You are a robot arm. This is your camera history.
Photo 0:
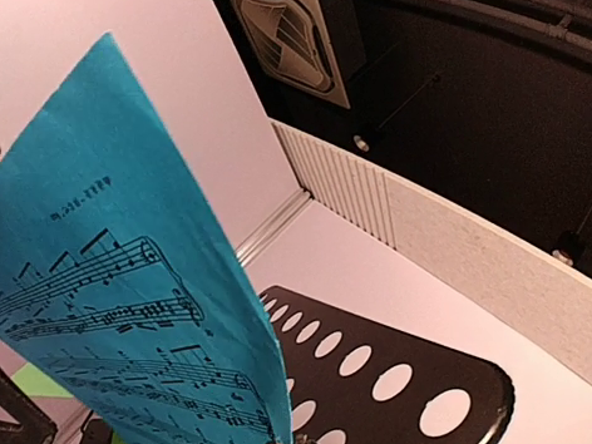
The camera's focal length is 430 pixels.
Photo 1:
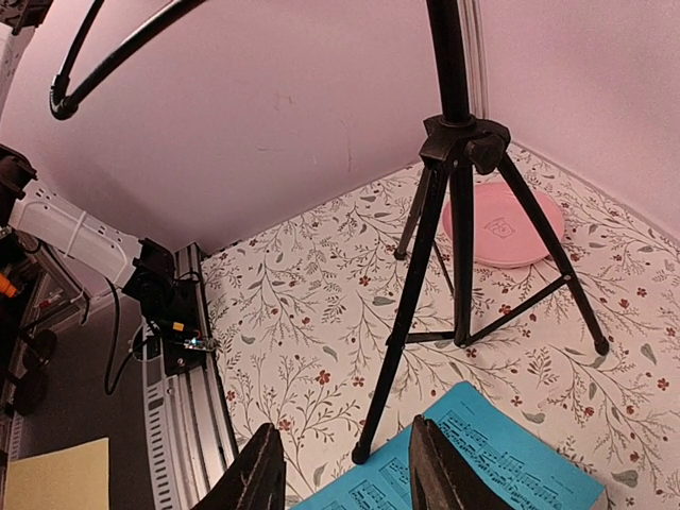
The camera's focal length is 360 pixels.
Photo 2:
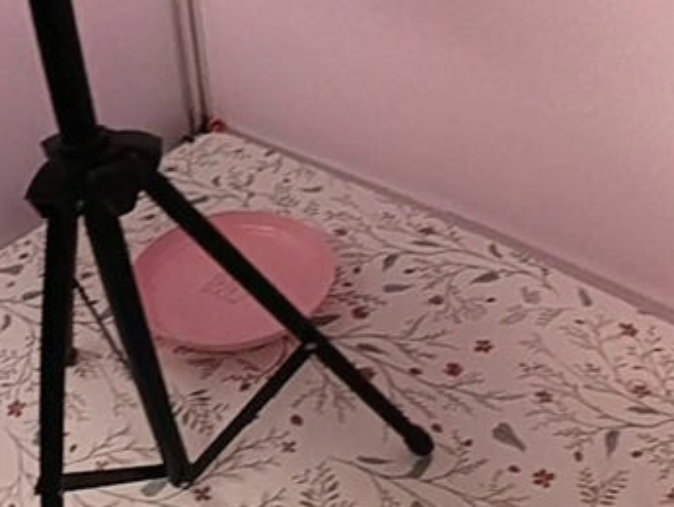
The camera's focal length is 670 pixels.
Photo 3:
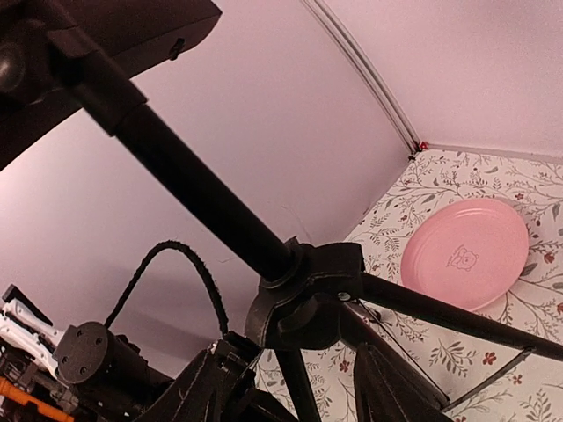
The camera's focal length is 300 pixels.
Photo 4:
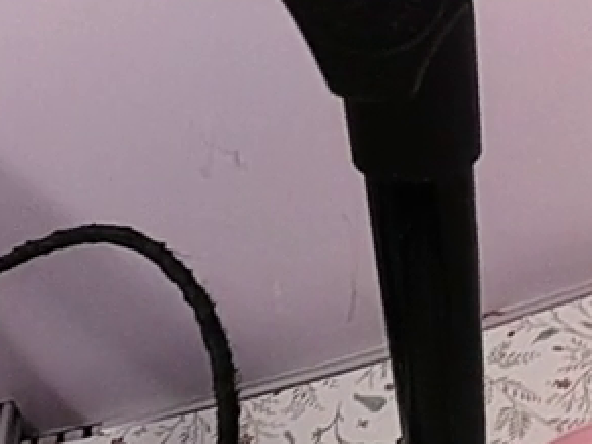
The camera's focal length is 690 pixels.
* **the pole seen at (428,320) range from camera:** 12.0 cm
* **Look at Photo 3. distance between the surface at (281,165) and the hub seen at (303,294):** 51.2 cm
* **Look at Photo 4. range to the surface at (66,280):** 62.9 cm
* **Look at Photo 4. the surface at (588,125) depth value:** 65.7 cm
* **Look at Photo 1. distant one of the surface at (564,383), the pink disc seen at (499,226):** the pink disc seen at (499,226)
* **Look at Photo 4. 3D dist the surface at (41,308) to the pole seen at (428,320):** 58.8 cm
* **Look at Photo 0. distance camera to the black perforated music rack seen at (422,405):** 15.5 cm
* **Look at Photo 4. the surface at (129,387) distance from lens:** 69.6 cm
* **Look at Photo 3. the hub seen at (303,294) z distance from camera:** 12.5 cm
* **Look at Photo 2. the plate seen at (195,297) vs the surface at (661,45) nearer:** the surface at (661,45)
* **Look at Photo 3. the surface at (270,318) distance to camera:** 12.5 cm
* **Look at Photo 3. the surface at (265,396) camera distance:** 20.8 cm
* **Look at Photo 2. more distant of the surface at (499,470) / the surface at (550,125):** the surface at (550,125)
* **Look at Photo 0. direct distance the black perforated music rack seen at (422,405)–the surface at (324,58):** 266.1 cm
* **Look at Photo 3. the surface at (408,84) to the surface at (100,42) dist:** 59.4 cm
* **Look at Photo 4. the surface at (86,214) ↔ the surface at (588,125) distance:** 49.7 cm
